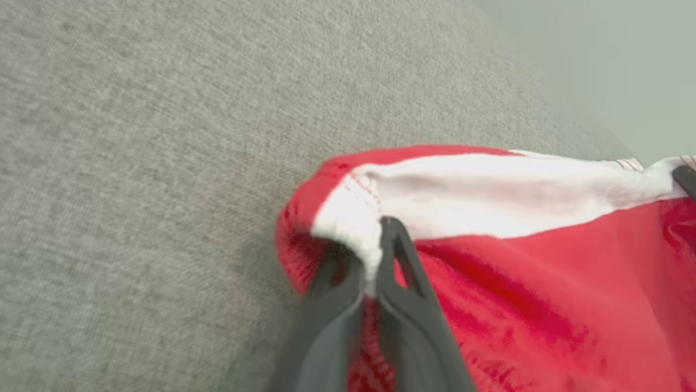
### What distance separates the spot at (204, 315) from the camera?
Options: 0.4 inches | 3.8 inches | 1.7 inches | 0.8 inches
3.8 inches

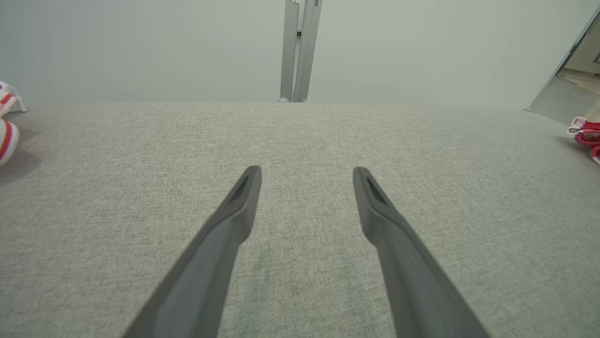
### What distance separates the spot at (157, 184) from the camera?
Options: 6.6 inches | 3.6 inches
6.6 inches

